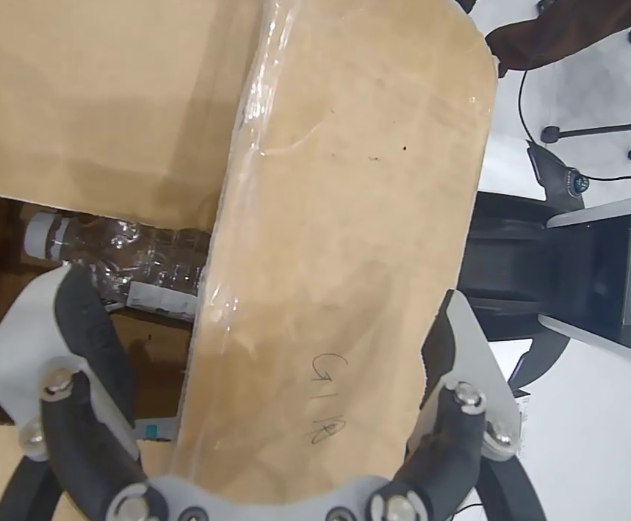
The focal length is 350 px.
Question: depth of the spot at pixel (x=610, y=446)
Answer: 155.9 cm

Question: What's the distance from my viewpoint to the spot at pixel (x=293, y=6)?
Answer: 12.2 cm

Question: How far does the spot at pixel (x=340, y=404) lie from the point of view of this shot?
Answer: 14.6 cm

